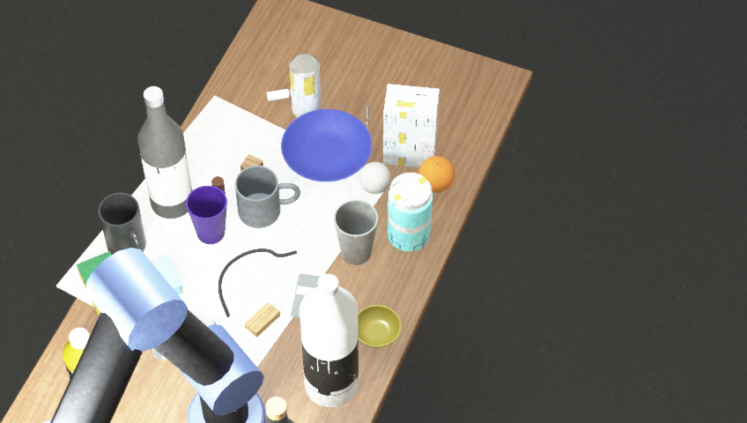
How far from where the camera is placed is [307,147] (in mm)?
2812

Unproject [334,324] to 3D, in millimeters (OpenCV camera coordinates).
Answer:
(-58, 168, 2327)

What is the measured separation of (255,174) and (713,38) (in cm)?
152.9

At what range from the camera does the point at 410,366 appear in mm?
3272

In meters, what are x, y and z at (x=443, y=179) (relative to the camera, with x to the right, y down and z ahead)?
(0.122, -0.056, 2.723)

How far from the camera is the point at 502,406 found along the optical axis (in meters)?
3.22

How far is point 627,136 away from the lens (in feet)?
11.86

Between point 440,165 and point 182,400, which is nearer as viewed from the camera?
point 182,400

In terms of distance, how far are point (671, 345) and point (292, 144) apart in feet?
3.30

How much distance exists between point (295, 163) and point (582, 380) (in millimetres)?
863

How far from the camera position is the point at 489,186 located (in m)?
3.53

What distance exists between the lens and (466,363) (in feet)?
10.75

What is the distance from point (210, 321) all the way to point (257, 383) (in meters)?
0.25

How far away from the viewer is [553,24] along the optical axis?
12.482 ft

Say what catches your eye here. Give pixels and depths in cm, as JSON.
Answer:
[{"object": "cup", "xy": [208, 212], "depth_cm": 270.4}]

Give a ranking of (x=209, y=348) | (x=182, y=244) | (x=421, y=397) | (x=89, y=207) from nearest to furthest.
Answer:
(x=209, y=348) → (x=182, y=244) → (x=421, y=397) → (x=89, y=207)

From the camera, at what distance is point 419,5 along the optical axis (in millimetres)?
3836

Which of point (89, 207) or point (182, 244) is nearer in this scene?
point (182, 244)
